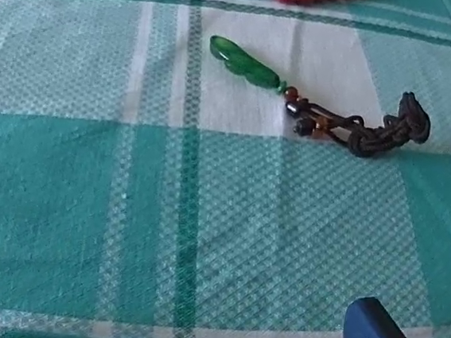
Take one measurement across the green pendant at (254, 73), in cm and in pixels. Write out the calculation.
Real span: about 3.4 cm
Edge pixels: (209, 41), (279, 91)
Span in pixels = sqrt((279 - 209)^2 + (91 - 41)^2) = 86 px
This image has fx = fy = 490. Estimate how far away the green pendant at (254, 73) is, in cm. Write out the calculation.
Distance from the camera = focal length * real span / span in pixels = 490 * 3.4 / 86 = 19.4 cm
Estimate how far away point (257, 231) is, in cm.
14.7
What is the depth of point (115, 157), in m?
0.159
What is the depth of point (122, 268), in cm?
13.7
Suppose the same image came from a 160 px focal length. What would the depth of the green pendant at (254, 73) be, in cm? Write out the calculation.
Distance from the camera = focal length * real span / span in pixels = 160 * 3.4 / 86 = 6.3 cm
